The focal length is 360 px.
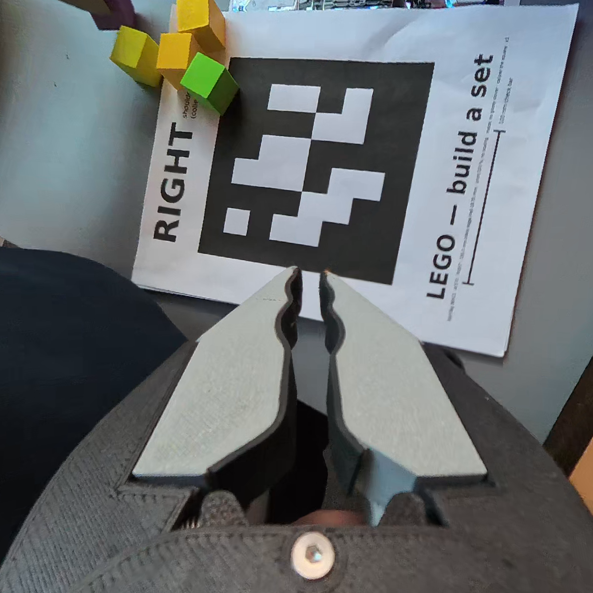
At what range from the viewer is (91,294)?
24.6 cm

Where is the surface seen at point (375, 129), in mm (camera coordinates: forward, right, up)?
(251, 56, 116)

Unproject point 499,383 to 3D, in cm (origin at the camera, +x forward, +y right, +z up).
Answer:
(22.4, 13.2, -5.7)

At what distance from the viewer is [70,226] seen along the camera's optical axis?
0.319 metres

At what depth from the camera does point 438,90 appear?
0.240 m

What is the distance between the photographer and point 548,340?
0.713 feet

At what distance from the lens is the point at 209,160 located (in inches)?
11.23

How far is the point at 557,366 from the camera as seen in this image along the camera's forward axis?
0.707ft

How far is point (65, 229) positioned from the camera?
32.1cm

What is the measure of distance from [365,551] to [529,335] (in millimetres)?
222

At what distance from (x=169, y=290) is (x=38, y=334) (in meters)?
0.098

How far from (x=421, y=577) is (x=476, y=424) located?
0.035 metres

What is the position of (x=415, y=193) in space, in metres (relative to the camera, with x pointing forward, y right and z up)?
(0.242, 0.081, 0.069)

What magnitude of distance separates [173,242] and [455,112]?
0.225 m

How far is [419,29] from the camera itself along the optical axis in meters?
0.243

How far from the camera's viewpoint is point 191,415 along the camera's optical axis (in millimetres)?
75

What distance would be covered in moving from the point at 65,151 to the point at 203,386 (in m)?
0.331
